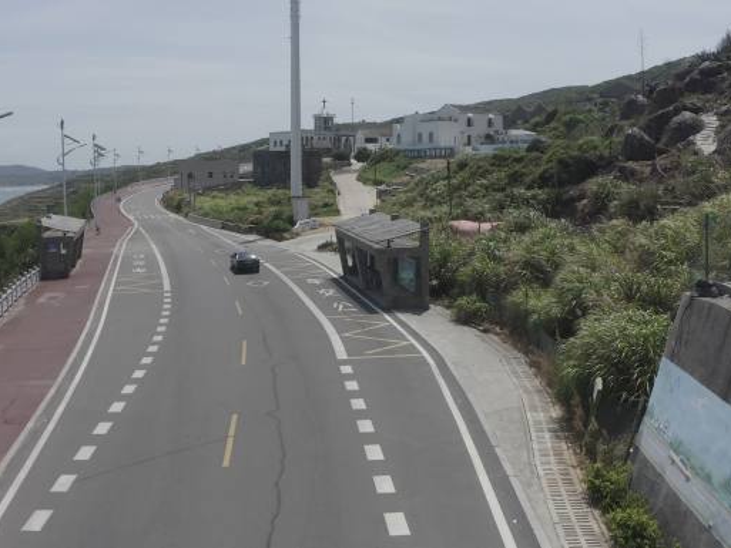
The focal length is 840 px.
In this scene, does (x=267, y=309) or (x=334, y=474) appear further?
(x=267, y=309)

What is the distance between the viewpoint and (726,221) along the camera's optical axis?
2148cm

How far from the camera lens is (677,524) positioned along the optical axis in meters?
12.2

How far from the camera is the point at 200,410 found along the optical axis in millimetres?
19438

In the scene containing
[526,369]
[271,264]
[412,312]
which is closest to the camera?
[526,369]

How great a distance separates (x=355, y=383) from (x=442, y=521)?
333 inches

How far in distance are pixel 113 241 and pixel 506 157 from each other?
32.2 m

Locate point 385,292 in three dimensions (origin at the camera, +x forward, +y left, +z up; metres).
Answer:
(32.49, -0.77, -0.72)

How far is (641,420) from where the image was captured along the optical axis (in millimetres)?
14983

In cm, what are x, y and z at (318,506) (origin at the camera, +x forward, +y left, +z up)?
(1399, 79, -390)

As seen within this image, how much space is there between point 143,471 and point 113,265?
115 ft

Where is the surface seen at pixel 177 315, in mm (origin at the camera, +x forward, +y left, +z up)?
(32109, 7305, -1606)

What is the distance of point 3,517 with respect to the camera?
1362 cm

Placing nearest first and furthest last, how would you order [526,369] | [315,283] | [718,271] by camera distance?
[718,271] → [526,369] → [315,283]

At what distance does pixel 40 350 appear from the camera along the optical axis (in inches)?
1036

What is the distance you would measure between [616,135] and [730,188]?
101 ft

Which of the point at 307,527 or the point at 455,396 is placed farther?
the point at 455,396

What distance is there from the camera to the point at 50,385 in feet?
72.5

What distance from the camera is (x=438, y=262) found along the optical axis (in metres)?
33.5

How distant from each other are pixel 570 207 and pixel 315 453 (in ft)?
116

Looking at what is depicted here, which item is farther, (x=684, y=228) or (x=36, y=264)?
(x=36, y=264)

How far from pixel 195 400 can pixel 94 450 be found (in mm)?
3762

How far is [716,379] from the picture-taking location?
12.0m
